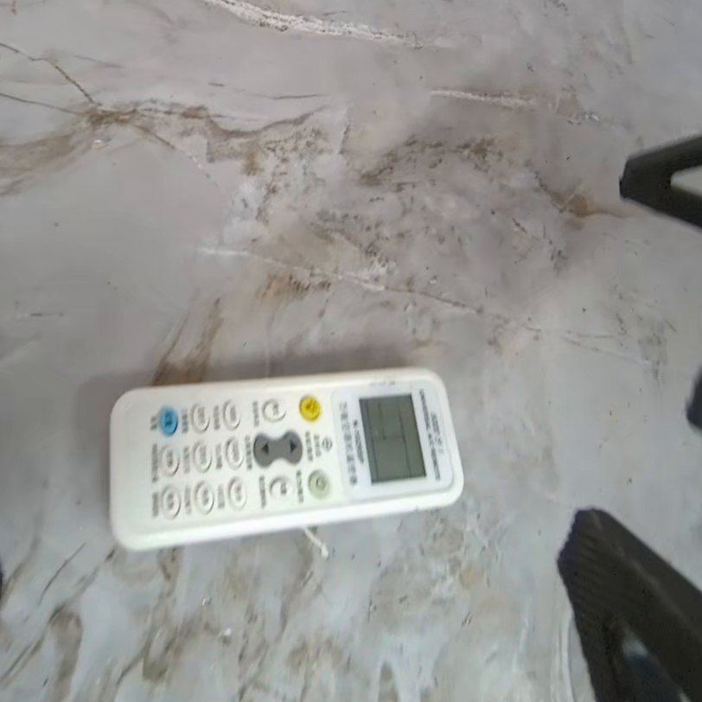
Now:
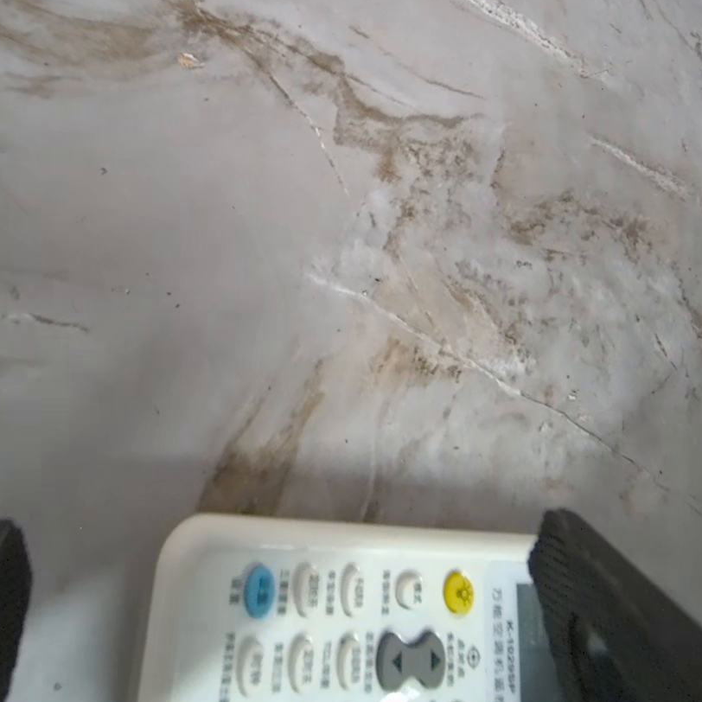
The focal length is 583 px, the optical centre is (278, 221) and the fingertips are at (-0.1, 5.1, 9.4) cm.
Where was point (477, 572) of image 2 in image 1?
[324, 394]
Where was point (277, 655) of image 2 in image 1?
[185, 454]
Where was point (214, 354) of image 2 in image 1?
[143, 310]
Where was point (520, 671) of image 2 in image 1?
[366, 449]
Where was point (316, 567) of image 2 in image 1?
[205, 405]
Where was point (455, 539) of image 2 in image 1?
[306, 378]
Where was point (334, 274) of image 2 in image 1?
[220, 244]
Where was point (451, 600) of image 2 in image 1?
[305, 412]
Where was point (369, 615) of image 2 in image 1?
[245, 427]
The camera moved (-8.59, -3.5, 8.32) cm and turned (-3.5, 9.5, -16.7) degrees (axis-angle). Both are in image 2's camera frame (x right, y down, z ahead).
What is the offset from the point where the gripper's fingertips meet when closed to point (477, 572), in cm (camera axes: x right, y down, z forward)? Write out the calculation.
Same point in image 1: (324, 394)
Lens distortion: small
Corrected for the turn = (324, 394) rotated by (3.5, -9.5, 16.7) degrees = (182, 349)
Parallax in x = 182 − 477 = -295 px
Pixels from centre = 182 − 278 = -96 px
Depth = (focal length × move right − pixels from centre × move ahead) / parallax = (583 × (-8.59) − (-96) × 8.32) / (-295) = (-5007.97 − (-798.72)) / (-295) = -4209.25 / (-295) = 14.3 cm
Right of the camera ≈ 4.9 cm
Down from the camera ≈ 8.0 cm
Offset = (right, down, depth) − fingertips = (4.9, 8.0, 14.3) − (-0.1, 5.1, 9.4) = (5.0, 2.9, 4.9) cm
Would the fingertips close on that exact spot? no
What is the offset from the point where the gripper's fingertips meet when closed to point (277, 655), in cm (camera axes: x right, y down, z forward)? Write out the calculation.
Same point in image 1: (185, 454)
Lens distortion: small
Corrected for the turn = (185, 454) rotated by (3.5, -9.5, 16.7) degrees = (26, 373)
Parallax in y = 373 − 655 = -282 px
Pixels from centre = 373 − 221 = 152 px
Depth = (focal length × move down − pixels from centre × move ahead) / parallax = (583 × (-3.5) − 152 × 8.32) / (-282) = (-2040.5 − 1264.64) / (-282) = -3305.14 / (-282) = 11.7 cm
Right of the camera ≈ 0.0 cm
Down from the camera ≈ 8.1 cm
Offset = (right, down, depth) − fingertips = (0.0, 8.1, 11.7) − (-0.1, 5.1, 9.4) = (0.1, 3.0, 2.3) cm
Would the fingertips close on that exact spot? no
